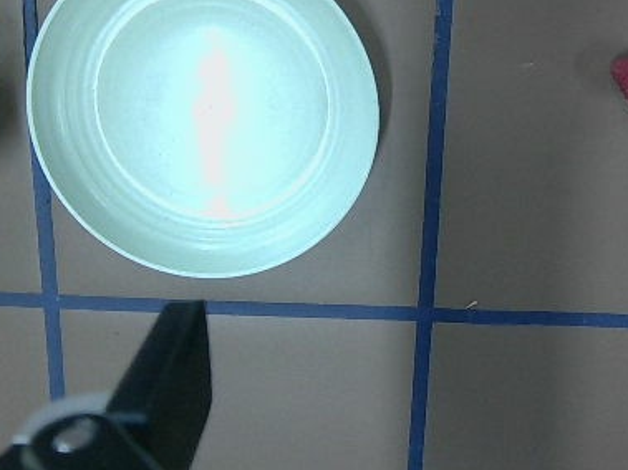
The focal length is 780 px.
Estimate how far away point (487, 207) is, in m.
0.477
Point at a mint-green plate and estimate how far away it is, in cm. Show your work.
Location: (202, 100)
Edges: (27, 106), (376, 106)
Size in pixels = 376 − 27 = 349 px
Physical size ≈ 19.7 cm
Distance = focal length × physical size / size in pixels = 780 × 19.7 / 349 = 44.0 cm
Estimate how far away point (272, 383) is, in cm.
50.7
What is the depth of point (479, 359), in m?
0.503
